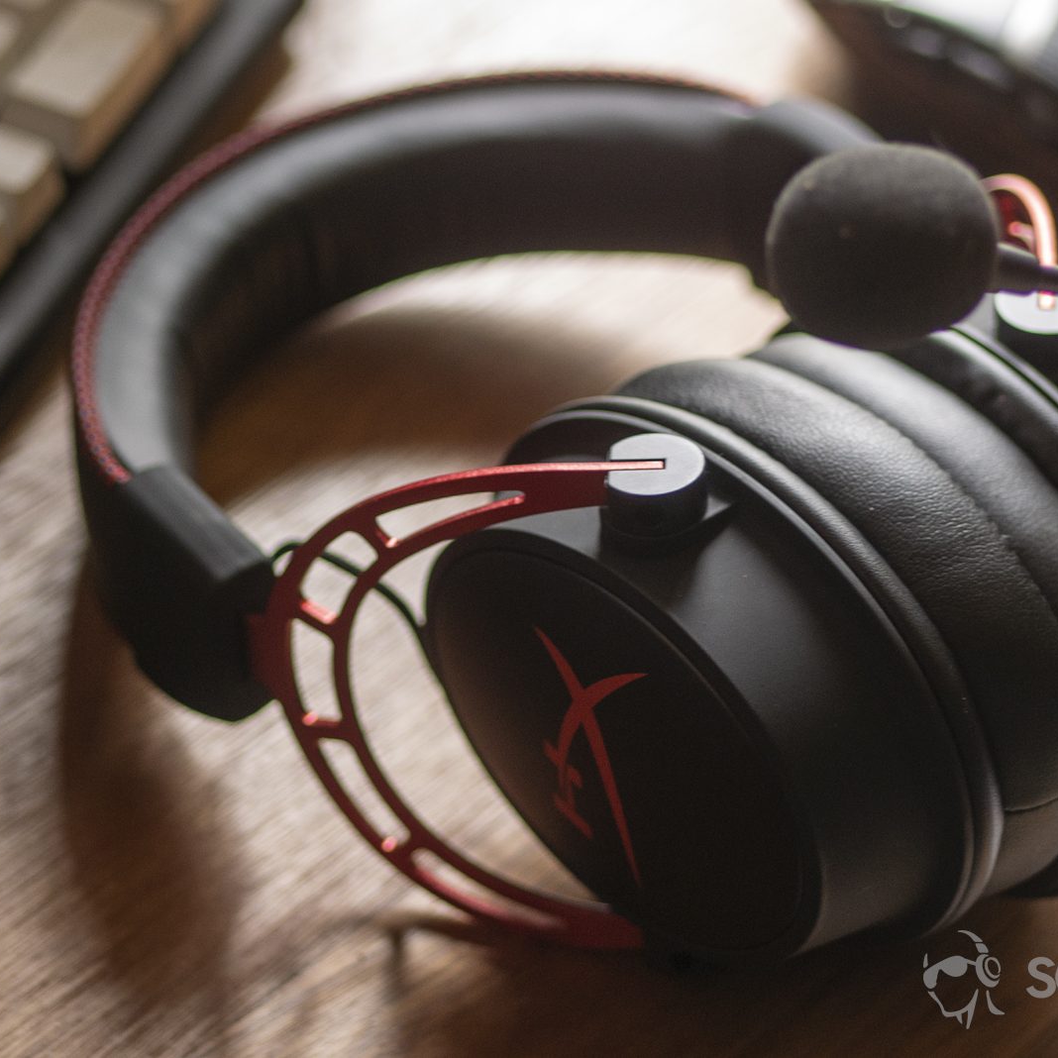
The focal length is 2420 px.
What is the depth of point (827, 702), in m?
0.315
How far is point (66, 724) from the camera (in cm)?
39.1
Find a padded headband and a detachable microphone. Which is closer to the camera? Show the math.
Padded headband: at (344, 249), depth ≈ 42.9 cm
Detachable microphone: at (883, 245), depth ≈ 29.3 cm
Depths: 29.3 < 42.9
Closer: detachable microphone
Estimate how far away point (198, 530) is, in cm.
35.8
